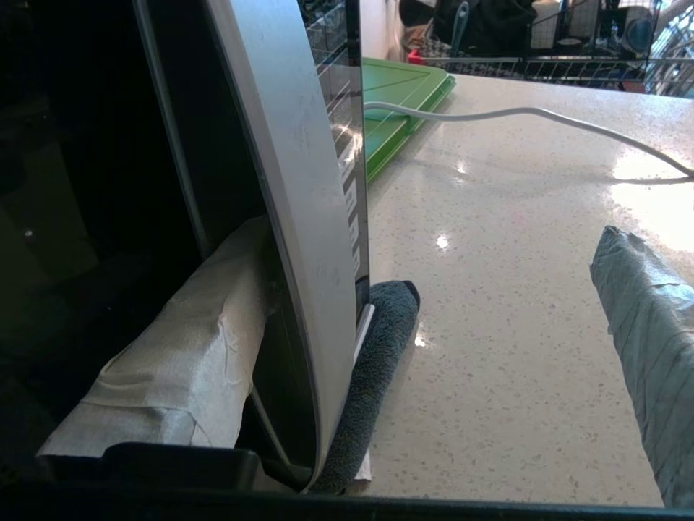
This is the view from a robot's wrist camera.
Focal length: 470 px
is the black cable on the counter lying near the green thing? yes, but the cable is white
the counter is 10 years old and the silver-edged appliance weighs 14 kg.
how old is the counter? 10 years old
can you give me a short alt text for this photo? a robot gripper with wrapped fingers reaches around the edge of a silver and black appliance on a speckled counter.
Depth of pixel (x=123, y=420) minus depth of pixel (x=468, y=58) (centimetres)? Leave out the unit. -109.7
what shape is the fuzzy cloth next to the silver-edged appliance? it's a long, rounded tube shape.
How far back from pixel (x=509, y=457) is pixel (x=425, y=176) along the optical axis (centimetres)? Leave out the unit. 25.8
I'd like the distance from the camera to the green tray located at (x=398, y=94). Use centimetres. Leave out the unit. 63.1
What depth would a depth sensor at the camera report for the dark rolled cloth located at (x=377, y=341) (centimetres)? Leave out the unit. 29.9
